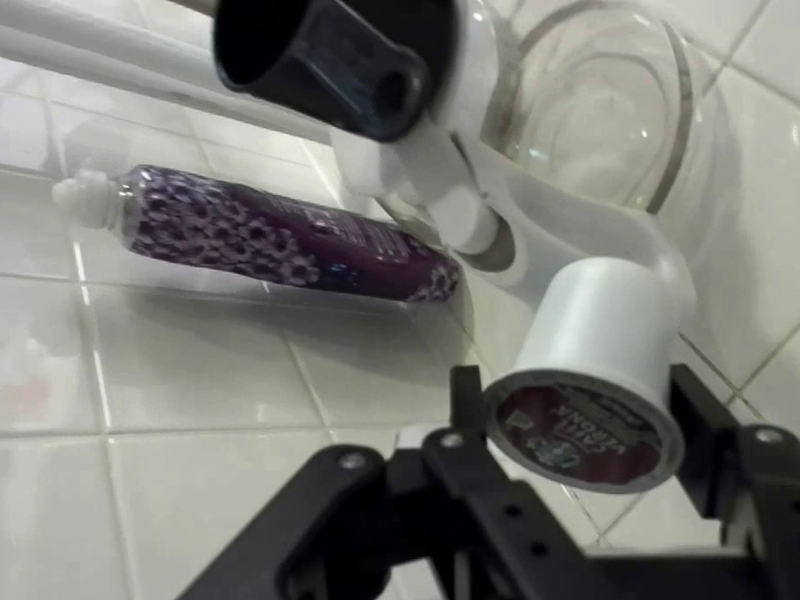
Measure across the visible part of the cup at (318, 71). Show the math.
True size ~ 8.5 cm
Endpoints: (217, 71), (448, 71)
Size in pixels = 448 - 217 = 231 px
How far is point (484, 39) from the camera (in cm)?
25.7
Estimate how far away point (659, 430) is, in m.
0.143
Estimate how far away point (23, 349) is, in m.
0.307
